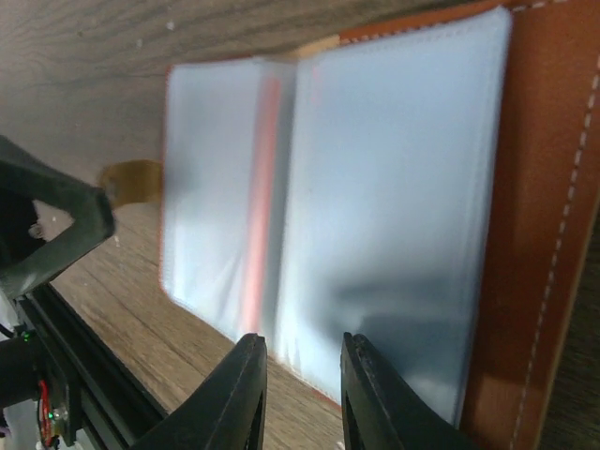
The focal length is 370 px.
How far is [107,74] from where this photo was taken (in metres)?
0.221

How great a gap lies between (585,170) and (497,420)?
53 millimetres

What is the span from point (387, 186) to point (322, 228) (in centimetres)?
2.2

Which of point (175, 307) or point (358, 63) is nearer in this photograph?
point (358, 63)

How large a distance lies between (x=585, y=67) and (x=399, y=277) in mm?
51

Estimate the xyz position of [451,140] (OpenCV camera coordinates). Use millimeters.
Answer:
(31, -17, 73)

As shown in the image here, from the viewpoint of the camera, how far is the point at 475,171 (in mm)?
71

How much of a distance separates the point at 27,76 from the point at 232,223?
0.362 meters

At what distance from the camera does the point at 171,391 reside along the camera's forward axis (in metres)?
0.198

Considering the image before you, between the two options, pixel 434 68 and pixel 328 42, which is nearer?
pixel 434 68

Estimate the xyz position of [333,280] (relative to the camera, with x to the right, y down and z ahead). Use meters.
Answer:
(0.009, 0.015, 0.096)

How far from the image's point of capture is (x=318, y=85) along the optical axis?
9.4cm

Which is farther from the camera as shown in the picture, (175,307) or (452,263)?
(175,307)

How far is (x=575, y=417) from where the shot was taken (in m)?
0.073

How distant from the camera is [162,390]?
0.205 metres

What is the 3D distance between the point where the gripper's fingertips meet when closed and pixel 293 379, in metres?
0.039

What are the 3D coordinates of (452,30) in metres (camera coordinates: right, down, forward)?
(0.030, -0.038, 0.071)

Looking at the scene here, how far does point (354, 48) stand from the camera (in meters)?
0.087

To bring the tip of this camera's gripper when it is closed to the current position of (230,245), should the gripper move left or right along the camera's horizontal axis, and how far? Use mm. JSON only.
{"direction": "left", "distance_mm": 25}

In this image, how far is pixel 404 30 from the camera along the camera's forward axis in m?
0.085

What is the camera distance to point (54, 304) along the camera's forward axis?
348 mm

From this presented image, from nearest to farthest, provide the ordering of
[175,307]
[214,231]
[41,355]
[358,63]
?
[358,63] → [214,231] → [175,307] → [41,355]

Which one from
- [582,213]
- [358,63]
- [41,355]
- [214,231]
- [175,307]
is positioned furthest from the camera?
[41,355]

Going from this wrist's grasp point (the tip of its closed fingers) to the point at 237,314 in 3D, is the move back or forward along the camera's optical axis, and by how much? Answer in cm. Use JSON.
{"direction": "forward", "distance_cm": 3.3}

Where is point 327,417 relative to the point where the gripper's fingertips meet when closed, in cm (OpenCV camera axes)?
(0.8, 2.9, 2.5)

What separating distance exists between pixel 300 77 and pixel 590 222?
0.074m

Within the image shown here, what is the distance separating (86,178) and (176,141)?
152 mm
